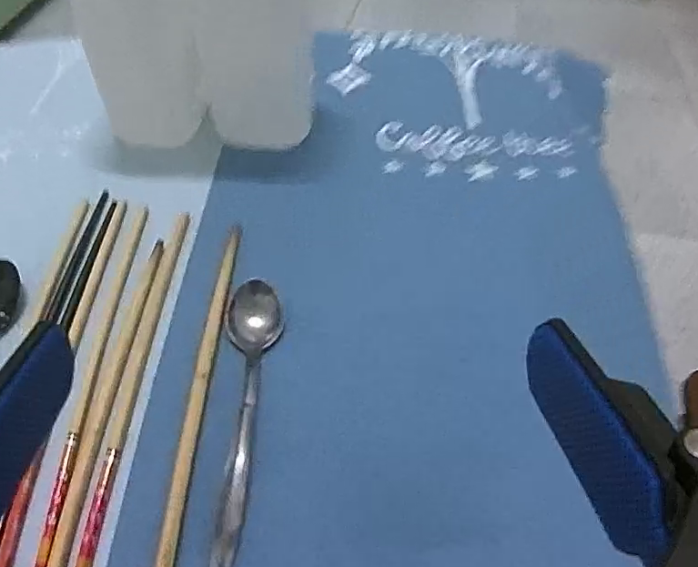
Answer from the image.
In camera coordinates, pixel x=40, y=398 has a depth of 9.6 cm.
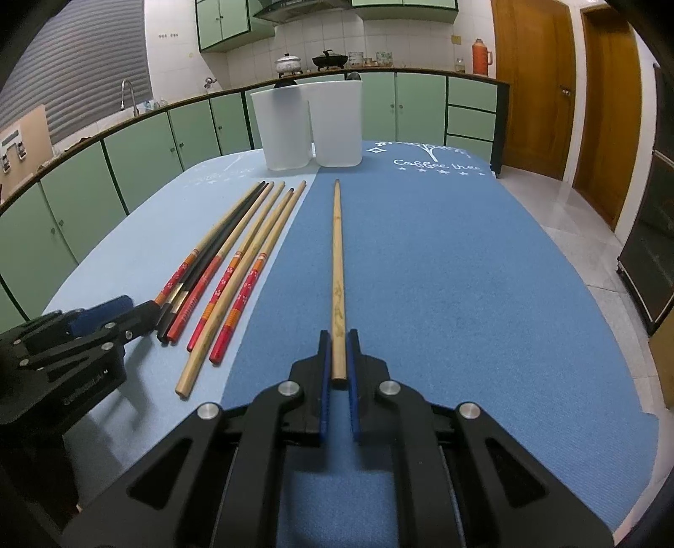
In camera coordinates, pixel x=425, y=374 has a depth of 11.0 cm.
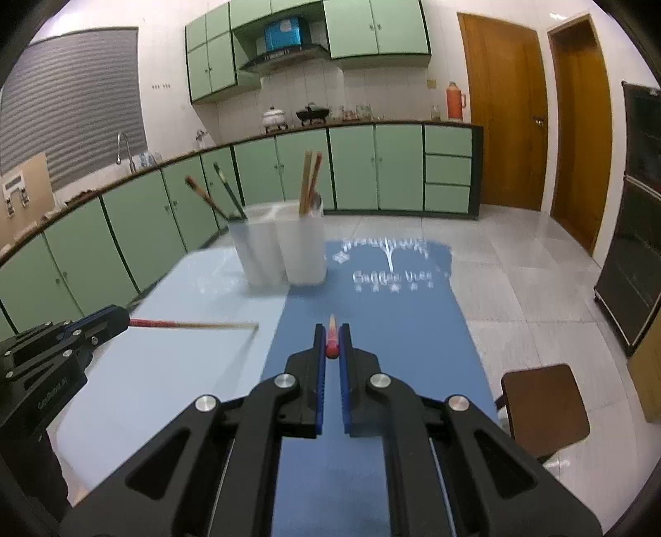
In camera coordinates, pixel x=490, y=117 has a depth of 171.0 cm.
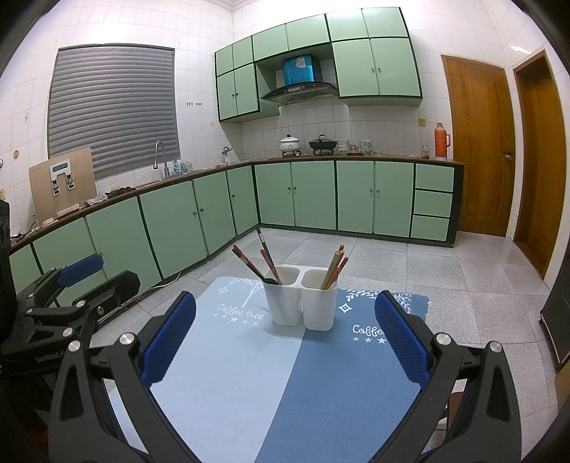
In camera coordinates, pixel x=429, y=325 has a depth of 93.0 cm.
